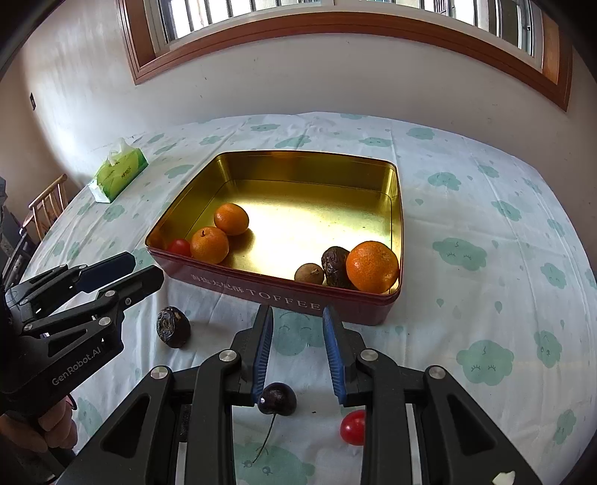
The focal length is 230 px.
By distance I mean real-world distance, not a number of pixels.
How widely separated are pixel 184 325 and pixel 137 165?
0.433 metres

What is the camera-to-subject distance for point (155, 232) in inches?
8.20

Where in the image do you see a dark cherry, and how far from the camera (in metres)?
(278, 398), 0.132 metres

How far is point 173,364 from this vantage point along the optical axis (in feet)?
0.550

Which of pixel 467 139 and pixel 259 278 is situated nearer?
pixel 259 278

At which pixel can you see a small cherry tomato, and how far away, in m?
[353,426], 0.114 m

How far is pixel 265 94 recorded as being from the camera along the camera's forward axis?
22.39 inches

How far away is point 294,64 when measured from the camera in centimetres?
47.6

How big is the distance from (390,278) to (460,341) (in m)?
0.096

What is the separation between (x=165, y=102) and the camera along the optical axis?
0.646 meters

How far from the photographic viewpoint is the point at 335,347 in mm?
86

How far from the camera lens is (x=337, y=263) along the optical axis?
7.20 inches

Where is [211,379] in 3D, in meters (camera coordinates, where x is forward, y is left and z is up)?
(0.064, 0.028, -0.041)

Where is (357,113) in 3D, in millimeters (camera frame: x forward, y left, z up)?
(541, -167, 392)

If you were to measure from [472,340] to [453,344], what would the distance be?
23mm

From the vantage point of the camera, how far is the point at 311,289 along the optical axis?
6.07 inches

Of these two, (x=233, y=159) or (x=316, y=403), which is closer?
(x=316, y=403)

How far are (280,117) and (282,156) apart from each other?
0.289 meters

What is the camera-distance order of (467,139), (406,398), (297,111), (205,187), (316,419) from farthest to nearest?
(297,111)
(467,139)
(205,187)
(316,419)
(406,398)
